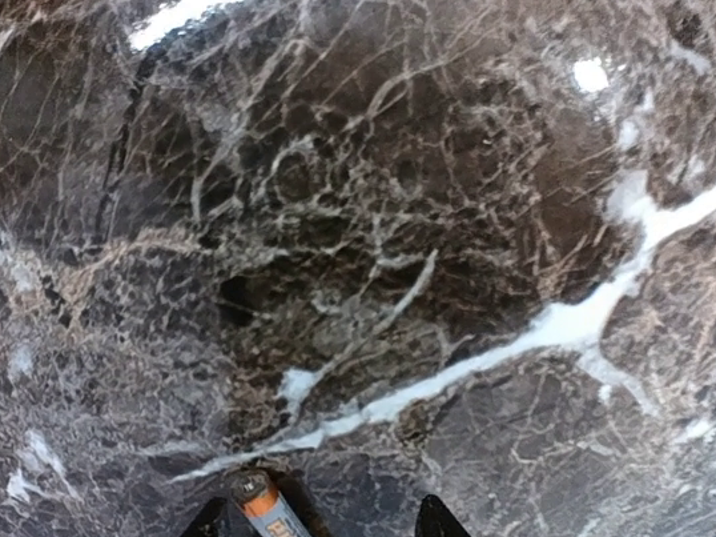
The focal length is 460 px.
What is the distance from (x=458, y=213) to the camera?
75mm

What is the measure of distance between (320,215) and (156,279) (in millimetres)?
32

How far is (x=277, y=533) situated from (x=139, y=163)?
0.09 m

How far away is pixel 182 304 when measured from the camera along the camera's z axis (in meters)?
0.08

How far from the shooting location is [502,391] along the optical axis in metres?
0.09

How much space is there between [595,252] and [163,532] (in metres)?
0.13

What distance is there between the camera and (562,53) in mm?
65

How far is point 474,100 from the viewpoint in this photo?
0.07 metres

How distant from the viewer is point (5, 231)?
7.2 centimetres

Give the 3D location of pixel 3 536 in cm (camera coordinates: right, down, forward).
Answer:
(-13.5, 10.3, 11.6)

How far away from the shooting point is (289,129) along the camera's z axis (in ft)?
0.23

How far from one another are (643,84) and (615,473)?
0.10m

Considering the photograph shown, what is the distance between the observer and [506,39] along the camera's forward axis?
64 millimetres

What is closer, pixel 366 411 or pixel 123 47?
pixel 123 47

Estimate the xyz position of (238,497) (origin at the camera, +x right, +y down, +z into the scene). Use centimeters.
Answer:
(-2.7, 5.3, 9.4)

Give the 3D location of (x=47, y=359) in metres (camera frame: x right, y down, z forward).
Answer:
(-0.069, 0.020, 0.084)

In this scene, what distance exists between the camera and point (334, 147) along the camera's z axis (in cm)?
7.0

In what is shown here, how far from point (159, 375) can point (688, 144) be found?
0.12m

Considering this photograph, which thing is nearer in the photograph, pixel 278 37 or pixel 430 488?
pixel 278 37

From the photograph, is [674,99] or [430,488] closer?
[674,99]

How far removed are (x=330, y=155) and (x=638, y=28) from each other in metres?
0.06
